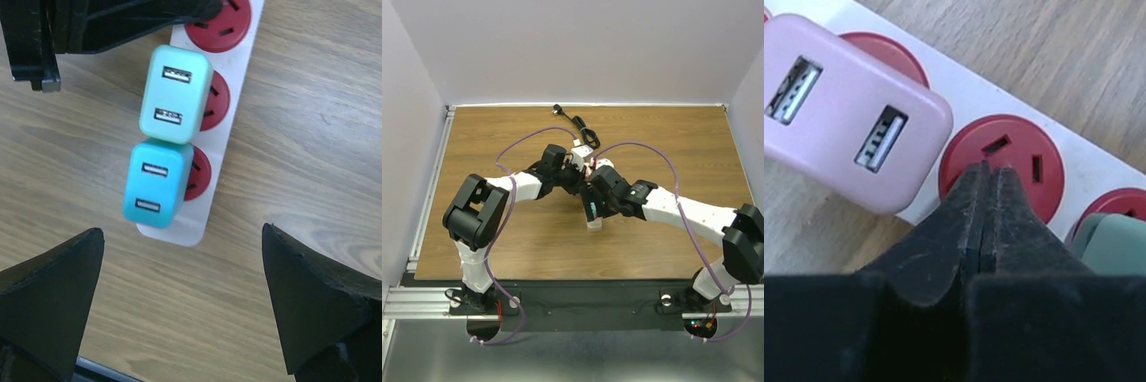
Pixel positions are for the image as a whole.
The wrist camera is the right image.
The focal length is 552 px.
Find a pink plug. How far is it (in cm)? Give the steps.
Pixel: (834, 115)
Edge pixels: (801, 171), (868, 54)
Size in pixels = sqrt((868 - 801)**2 + (171 - 54)**2) = 135 px
Physical size ~ 2.5 cm
Depth = focal length * physical size / size in pixels = 552 * 2.5 / 135 = 10.2 cm
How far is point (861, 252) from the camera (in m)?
0.173
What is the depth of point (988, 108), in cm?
15.7
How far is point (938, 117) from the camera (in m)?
0.106
